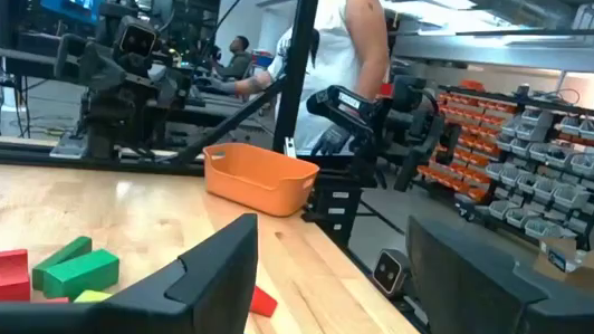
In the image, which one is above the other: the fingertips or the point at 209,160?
The point at 209,160.
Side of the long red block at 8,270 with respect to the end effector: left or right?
Left.
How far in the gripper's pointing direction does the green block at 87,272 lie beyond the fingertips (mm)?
About 200 millimetres.
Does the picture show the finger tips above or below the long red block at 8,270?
Above.
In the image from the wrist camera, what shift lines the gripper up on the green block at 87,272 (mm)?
Left 219 millimetres; down 155 millimetres.
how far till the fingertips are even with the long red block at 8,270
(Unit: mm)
About 184 millimetres.
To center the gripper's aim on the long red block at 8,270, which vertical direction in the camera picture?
Down.
